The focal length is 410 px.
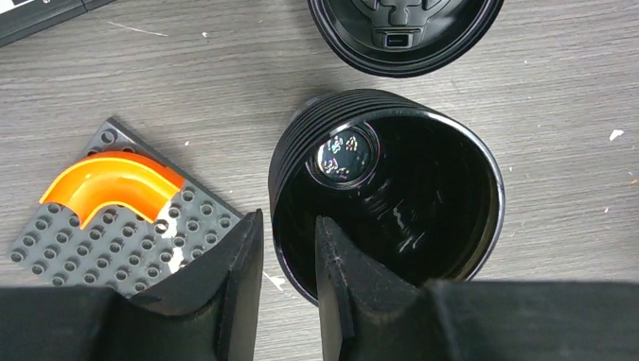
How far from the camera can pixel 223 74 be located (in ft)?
0.86

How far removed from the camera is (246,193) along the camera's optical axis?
293 mm

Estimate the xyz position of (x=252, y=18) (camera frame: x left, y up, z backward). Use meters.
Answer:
(0.043, 0.103, -0.255)

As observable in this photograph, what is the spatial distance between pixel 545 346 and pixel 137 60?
0.27m

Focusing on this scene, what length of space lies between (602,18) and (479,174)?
0.21m

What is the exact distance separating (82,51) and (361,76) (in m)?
0.18

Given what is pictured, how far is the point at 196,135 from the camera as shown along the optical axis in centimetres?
27.4

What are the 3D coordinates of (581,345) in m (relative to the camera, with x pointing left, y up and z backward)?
(-0.020, -0.013, -0.033)

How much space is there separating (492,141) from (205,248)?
0.22 meters

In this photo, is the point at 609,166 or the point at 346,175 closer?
the point at 346,175

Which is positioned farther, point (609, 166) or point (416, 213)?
point (609, 166)

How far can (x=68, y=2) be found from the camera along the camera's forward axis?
0.22 m

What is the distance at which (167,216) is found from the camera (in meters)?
0.28

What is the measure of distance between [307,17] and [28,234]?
0.24 m

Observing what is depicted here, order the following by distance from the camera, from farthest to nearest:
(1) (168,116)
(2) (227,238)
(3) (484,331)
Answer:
(1) (168,116) → (2) (227,238) → (3) (484,331)

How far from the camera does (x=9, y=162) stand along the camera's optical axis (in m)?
0.26

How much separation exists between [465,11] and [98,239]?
0.27m

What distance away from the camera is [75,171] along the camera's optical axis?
0.792ft

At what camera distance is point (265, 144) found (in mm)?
283

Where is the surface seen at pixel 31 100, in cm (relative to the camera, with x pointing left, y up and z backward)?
(18.7, 5.2, -25.1)

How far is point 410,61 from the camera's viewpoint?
0.700ft

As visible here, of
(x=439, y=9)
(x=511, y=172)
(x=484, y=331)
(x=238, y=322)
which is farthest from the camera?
(x=511, y=172)

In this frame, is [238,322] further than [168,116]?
No
